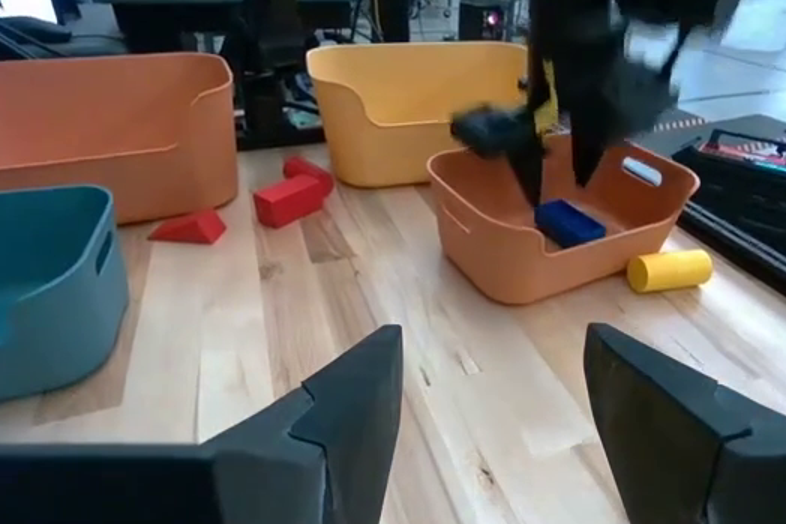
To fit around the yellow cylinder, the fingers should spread 30 mm.
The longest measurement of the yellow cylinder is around 71 mm.
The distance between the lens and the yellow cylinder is 394 mm.
